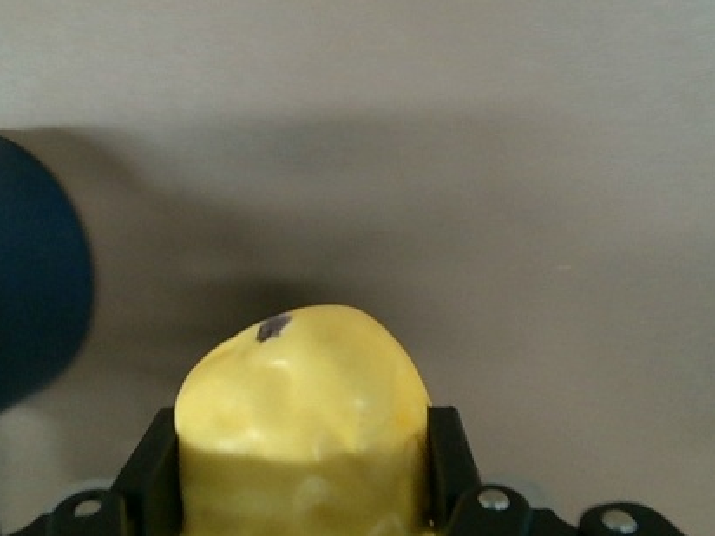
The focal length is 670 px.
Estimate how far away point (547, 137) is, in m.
0.29
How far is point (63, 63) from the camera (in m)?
0.35
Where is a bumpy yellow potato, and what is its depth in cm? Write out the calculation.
Pixel: (301, 417)
Edges: (180, 462), (425, 453)
Apparent span = sqrt((425 - 180)^2 + (462 - 453)^2) = 245 px
True span ≈ 5.0 cm
Depth = focal length * true span / apparent span = 670 * 5.0 / 245 = 13.7 cm
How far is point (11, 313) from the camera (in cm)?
31.2
